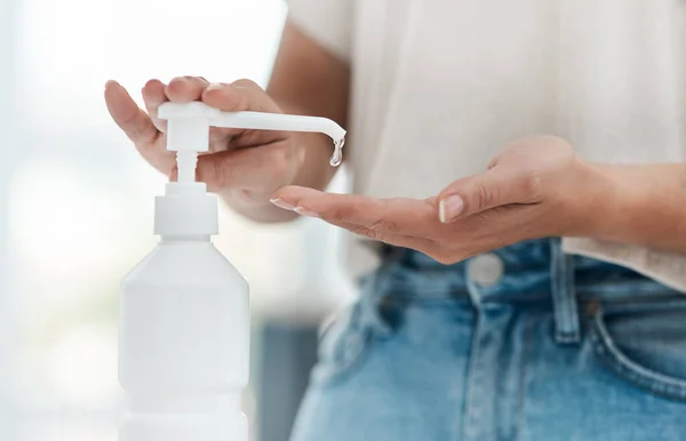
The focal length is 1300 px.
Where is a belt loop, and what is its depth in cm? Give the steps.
Position in the image: (564, 295)
Opposite edges: (558, 238), (568, 343)
Apparent size = √((568 − 558)² + (343 − 238)²) = 105 px
Physical size ≈ 6.0 cm
Depth = focal length × physical size ÷ apparent size = 1300 × 6.0 ÷ 105 = 74.3 cm
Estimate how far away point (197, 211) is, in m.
0.584
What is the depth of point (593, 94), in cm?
75.3
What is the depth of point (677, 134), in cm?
75.2
